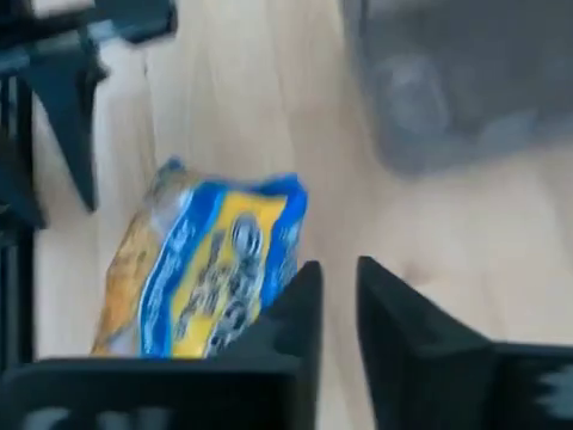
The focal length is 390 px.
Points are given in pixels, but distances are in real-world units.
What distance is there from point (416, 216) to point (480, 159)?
52 millimetres

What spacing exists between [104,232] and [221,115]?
10.3 centimetres

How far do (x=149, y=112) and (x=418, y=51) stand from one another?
0.180 metres

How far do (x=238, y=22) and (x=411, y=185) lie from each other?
0.169 meters

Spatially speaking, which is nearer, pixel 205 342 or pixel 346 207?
pixel 205 342

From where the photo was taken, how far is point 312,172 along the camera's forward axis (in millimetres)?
230

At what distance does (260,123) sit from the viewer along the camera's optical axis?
248mm

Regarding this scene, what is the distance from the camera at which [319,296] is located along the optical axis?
82 mm

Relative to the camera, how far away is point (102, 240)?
0.239m

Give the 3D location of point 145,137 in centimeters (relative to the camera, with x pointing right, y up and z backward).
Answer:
(-9.3, 5.1, -25.8)

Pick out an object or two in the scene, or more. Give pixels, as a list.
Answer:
- packet [208, 281]

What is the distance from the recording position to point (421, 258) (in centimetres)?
20.8

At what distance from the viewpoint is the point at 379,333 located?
8.1 cm

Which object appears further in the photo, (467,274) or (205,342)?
(467,274)

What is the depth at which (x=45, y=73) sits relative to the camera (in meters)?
0.169

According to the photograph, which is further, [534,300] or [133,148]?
[133,148]

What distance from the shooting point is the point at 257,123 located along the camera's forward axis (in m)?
0.248

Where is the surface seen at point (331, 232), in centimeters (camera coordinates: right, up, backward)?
(2.5, -1.0, -21.9)
